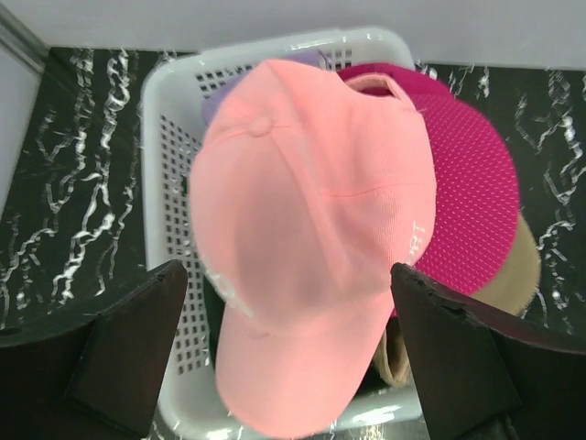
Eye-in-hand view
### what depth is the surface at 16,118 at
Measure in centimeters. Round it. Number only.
46

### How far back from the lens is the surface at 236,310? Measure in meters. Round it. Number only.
0.24

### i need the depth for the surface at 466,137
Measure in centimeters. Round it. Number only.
26

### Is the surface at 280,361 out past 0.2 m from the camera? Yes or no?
yes

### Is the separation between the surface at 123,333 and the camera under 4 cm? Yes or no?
no

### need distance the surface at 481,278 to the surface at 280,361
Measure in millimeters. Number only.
159

